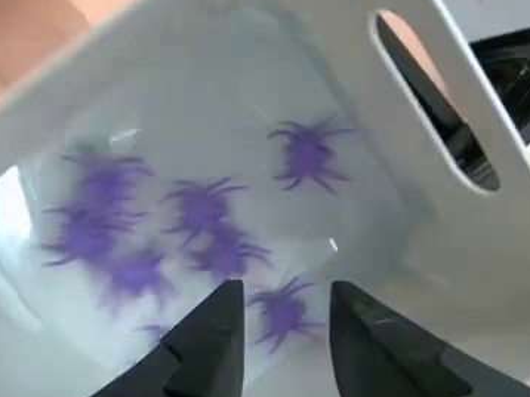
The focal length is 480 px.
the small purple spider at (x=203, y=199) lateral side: left
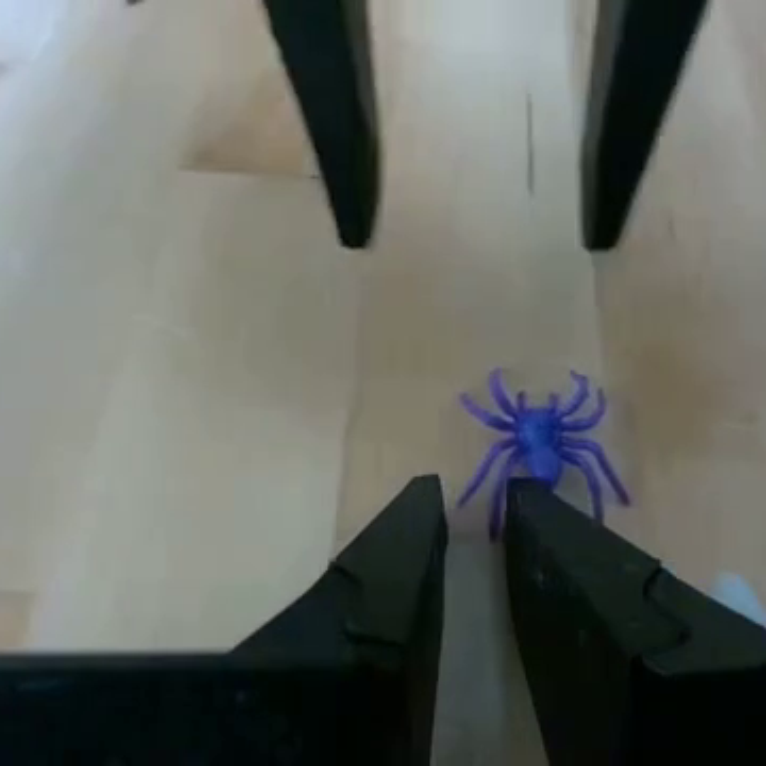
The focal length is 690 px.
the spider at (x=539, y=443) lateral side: right
